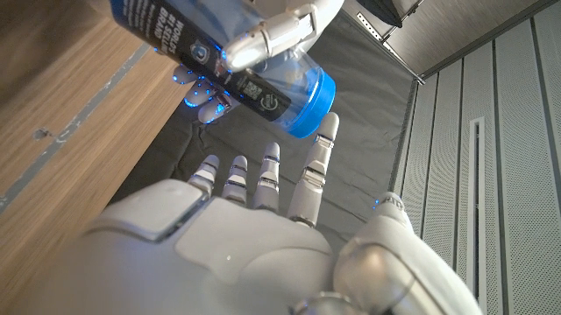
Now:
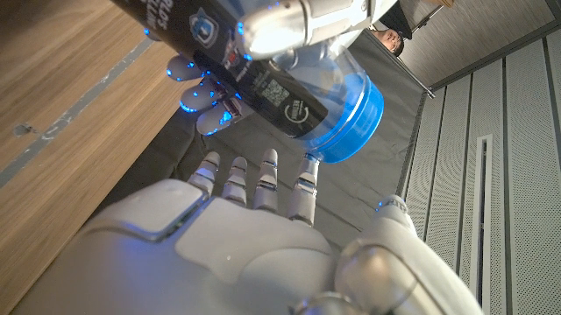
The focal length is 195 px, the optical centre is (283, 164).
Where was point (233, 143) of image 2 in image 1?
[231, 141]
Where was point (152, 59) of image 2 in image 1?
[148, 63]
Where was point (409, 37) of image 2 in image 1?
[399, 25]
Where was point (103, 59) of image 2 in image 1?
[106, 67]
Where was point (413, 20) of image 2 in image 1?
[402, 8]
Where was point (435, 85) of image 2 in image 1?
[427, 72]
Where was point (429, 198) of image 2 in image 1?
[425, 184]
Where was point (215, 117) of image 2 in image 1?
[211, 109]
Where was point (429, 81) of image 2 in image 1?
[422, 69]
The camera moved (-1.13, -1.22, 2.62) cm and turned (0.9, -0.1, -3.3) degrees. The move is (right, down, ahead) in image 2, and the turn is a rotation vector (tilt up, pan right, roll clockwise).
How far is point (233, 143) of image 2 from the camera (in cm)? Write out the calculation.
Same point in image 1: (231, 141)
Lens distortion: small
Without the rotation = (231, 141) rotated by (-0.9, 0.1, 3.3) degrees = (233, 141)
Parallax in y = 141 - 143 = -2 px, too small to triangulate
Estimated depth: about 56.5 cm
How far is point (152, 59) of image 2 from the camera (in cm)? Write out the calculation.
Same point in image 1: (148, 63)
Lens distortion: small, but non-square pixels can throw off triangulation
Estimated depth: about 30.8 cm
